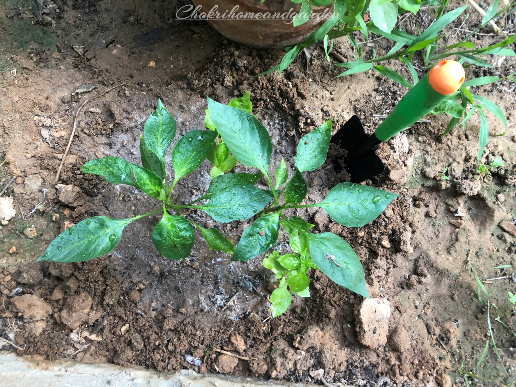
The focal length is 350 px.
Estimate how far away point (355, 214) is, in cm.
35.6
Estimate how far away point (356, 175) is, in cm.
49.5
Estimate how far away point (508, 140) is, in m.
0.538
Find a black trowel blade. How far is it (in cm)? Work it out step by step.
Pixel: (357, 151)
Opposite edges: (347, 121), (367, 178)
Size in pixels = √((367 − 347)² + (178 − 121)²) = 60 px
Physical size ≈ 8.4 cm
Distance from the camera = focal length × physical size / size in pixels = 350 × 8.4 / 60 = 49.0 cm
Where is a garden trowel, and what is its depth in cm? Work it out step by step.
Pixel: (395, 121)
Opposite edges: (337, 171), (461, 65)
Size in pixels = √((461 − 337)² + (171 − 65)²) = 163 px
Physical size ≈ 17.9 cm
Distance from the camera = focal length × physical size / size in pixels = 350 × 17.9 / 163 = 38.4 cm
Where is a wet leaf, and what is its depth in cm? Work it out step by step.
Pixel: (86, 240)
Opposite edges: (38, 259), (135, 219)
Size in pixels = √((135 − 38)² + (259 − 219)²) = 105 px
Physical size ≈ 10.1 cm
Distance from the camera = focal length × physical size / size in pixels = 350 × 10.1 / 105 = 33.7 cm
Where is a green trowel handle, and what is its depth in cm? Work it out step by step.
Pixel: (410, 109)
Opposite edges: (377, 138), (433, 89)
Size in pixels = √((433 − 377)² + (138 − 89)²) = 74 px
Physical size ≈ 7.4 cm
Distance from the camera = focal length × physical size / size in pixels = 350 × 7.4 / 74 = 35.0 cm
